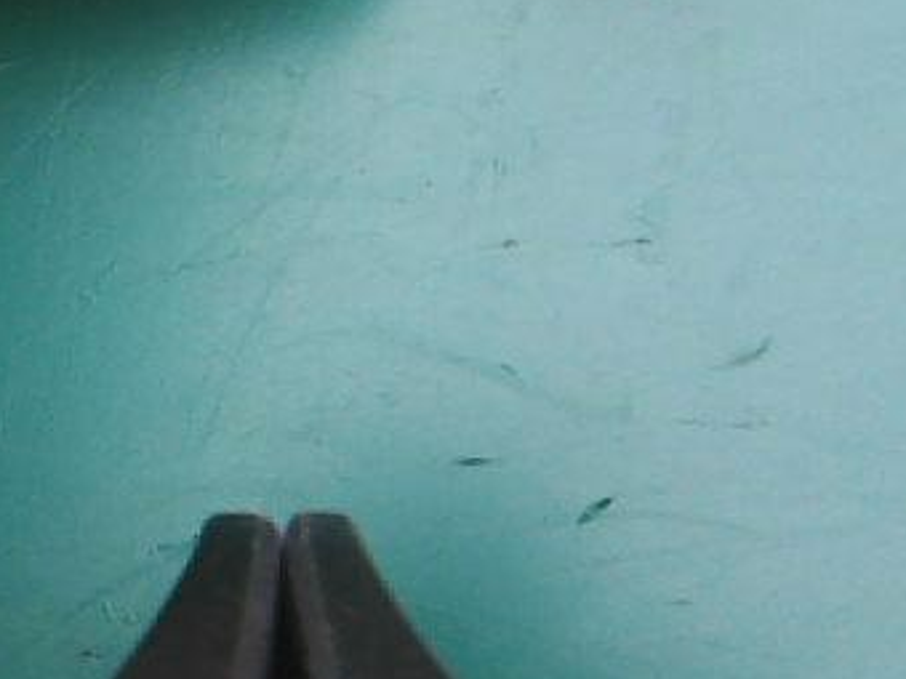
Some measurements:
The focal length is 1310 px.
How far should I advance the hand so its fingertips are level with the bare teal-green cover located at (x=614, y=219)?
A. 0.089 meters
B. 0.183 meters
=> A
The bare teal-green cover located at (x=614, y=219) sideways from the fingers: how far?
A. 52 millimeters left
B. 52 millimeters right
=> B
